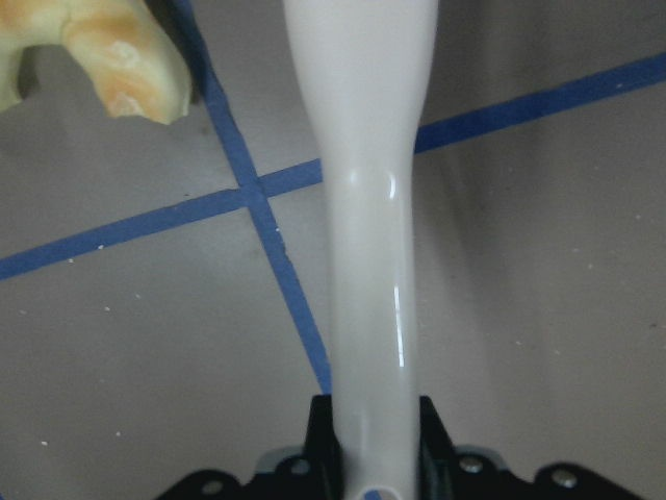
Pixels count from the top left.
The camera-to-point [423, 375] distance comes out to 0.237m.
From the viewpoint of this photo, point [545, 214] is 0.199m away.
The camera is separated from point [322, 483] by 0.107m.
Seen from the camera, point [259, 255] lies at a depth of 0.220m.
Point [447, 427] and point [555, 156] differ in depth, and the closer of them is point [555, 156].
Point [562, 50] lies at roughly 0.175m from the camera.
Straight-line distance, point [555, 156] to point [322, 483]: 0.151m.
